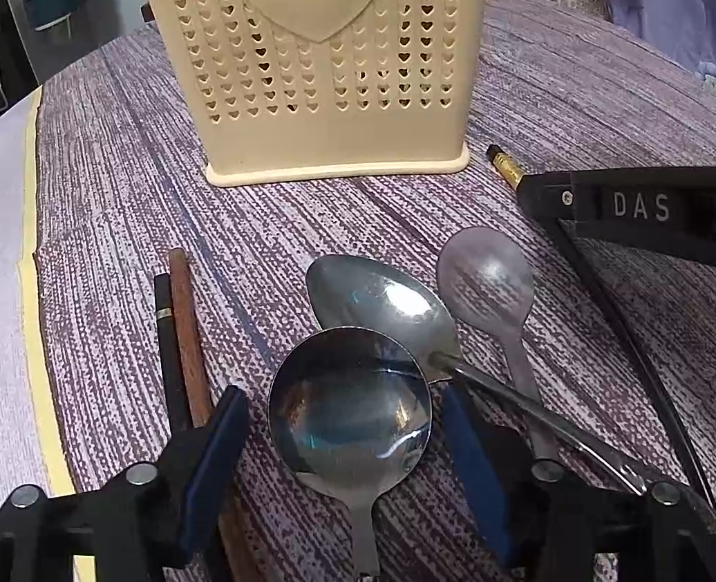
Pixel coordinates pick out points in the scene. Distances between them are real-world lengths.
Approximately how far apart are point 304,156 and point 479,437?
0.148m

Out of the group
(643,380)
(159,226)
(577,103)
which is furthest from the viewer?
(577,103)

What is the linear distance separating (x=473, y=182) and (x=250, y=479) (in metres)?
0.157

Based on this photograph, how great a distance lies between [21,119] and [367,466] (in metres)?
0.445

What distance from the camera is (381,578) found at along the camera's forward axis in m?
0.096

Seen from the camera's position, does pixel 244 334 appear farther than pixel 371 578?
Yes

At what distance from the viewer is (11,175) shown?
0.236 meters

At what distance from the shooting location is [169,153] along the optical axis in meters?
0.222

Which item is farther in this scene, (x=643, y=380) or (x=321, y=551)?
(x=643, y=380)

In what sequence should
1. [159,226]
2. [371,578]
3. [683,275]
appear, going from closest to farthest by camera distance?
1. [371,578]
2. [683,275]
3. [159,226]

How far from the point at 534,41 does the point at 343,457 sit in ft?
1.249

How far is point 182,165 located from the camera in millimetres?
213

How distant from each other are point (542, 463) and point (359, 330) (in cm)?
6.3

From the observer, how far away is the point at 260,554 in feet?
0.330

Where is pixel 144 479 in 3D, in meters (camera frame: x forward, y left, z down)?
(0.069, 0.041, 0.037)

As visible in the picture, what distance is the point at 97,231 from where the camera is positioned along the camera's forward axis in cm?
18.6

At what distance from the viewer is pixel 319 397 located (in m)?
0.113

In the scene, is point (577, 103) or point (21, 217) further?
point (577, 103)

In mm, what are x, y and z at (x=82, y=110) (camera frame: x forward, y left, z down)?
(286, 237, -155)

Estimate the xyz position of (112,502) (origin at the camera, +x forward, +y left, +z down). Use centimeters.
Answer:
(6.1, 4.5, 3.9)

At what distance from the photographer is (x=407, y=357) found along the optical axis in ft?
0.382

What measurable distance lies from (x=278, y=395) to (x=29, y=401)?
112mm

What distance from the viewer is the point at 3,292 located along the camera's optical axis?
165 mm
